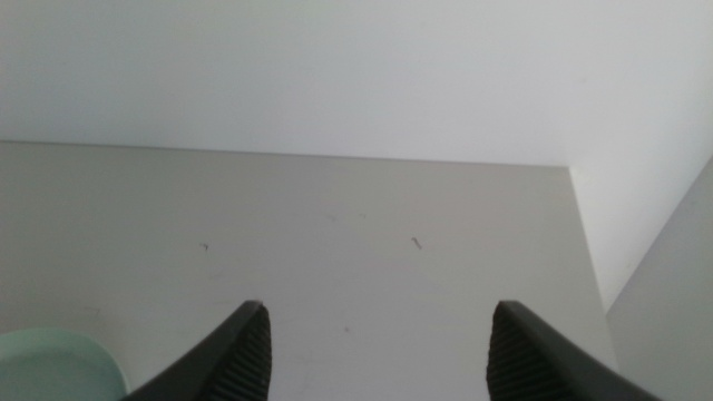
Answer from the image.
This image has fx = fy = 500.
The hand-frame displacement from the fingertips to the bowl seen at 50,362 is 26.5 cm left, 20.5 cm down and 25.0 cm forward.
